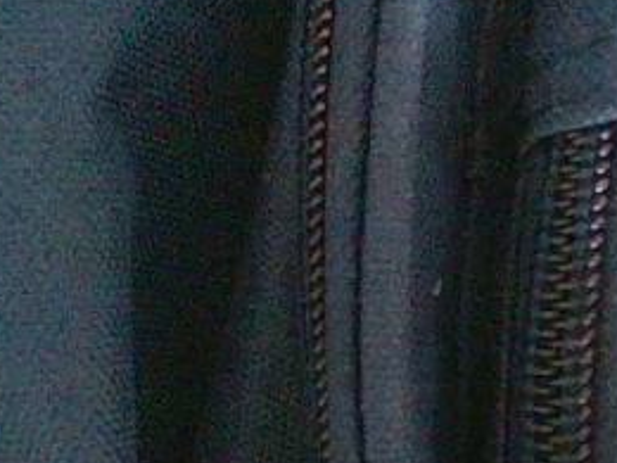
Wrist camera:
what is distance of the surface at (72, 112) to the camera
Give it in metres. around 0.096 metres
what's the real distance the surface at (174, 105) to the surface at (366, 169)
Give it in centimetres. around 2.6 centimetres
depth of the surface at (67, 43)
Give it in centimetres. around 9.6 centimetres
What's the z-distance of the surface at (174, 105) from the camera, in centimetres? around 10.1 centimetres
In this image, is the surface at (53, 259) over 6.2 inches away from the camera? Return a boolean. false
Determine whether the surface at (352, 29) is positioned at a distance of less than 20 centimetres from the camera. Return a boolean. true
